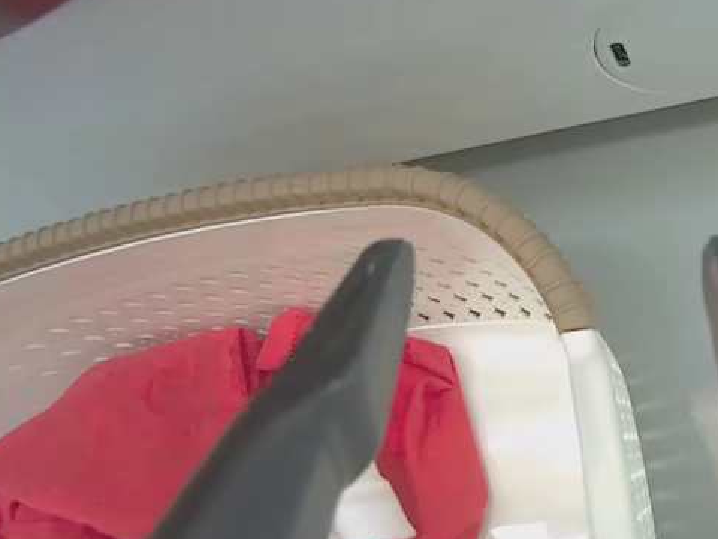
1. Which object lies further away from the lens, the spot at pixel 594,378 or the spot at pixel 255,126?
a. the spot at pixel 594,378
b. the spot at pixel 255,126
b.
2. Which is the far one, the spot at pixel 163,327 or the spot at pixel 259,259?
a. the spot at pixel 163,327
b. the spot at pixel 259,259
a.
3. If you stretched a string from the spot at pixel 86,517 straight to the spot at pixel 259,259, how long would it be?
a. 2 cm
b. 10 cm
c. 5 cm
b.
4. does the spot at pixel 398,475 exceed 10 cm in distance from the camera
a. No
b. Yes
b.
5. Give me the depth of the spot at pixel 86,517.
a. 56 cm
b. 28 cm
b.
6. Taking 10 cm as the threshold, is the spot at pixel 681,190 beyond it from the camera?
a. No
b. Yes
b.
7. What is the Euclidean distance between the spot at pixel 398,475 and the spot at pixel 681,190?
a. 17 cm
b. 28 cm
a.
